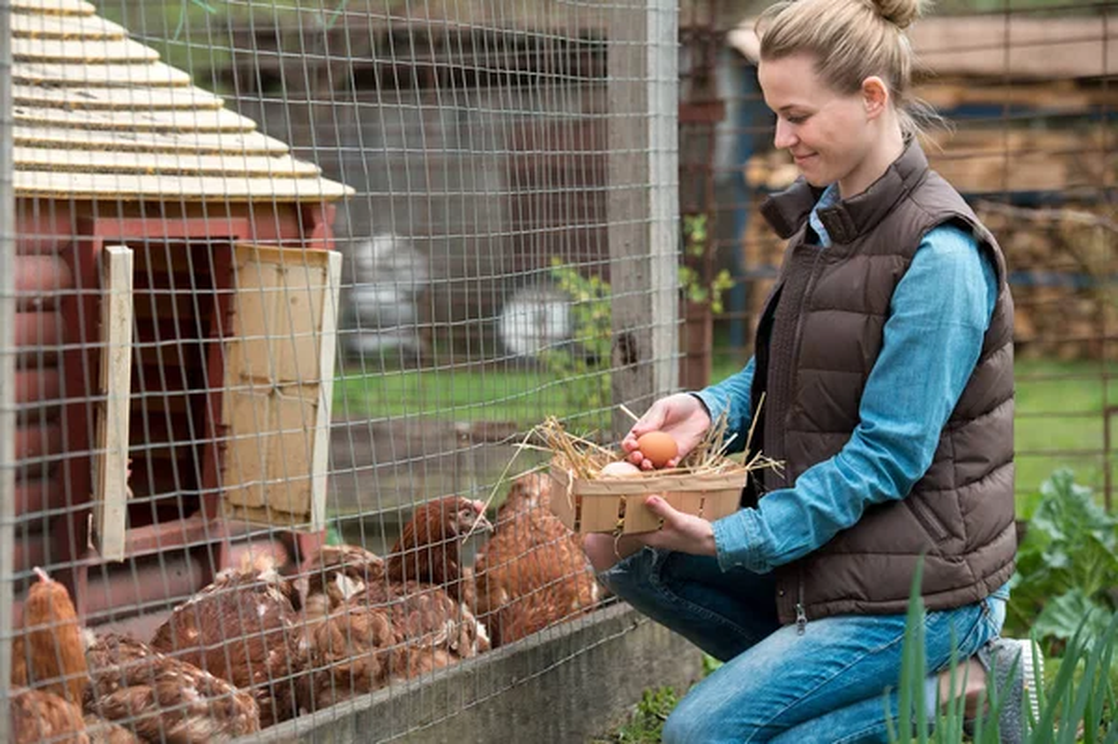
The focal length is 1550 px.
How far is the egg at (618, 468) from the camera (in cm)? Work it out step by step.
Edges: (599, 472), (641, 472)
Real span ≈ 9.0 cm
Span in the image = 641 - 599 = 42 px
Depth = focal length · real span / span in the image = 1550 · 9.0 / 42 = 332.1 cm
